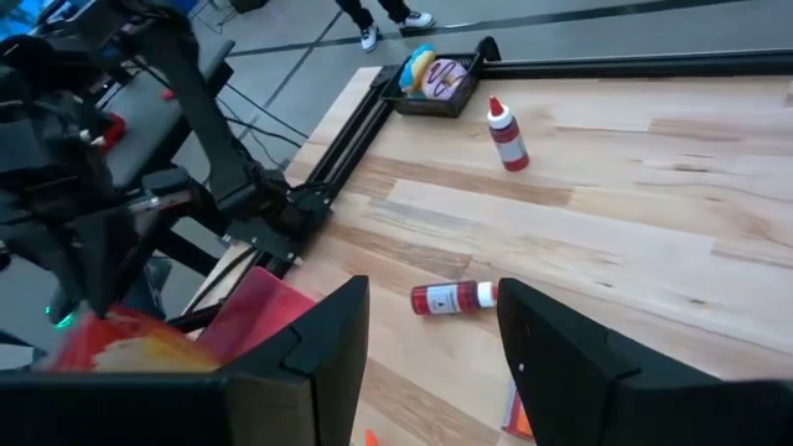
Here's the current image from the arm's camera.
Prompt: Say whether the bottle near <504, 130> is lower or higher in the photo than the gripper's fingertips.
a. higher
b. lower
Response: a

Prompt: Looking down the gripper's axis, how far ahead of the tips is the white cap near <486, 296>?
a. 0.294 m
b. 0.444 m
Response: a

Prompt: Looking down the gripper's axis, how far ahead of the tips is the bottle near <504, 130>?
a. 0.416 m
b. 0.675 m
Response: a

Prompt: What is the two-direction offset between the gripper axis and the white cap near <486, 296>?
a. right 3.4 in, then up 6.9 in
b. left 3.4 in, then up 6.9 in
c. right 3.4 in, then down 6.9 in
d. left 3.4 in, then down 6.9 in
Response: c

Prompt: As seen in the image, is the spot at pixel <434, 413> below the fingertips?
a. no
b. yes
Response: b

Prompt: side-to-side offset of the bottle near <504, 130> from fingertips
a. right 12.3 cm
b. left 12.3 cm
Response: a

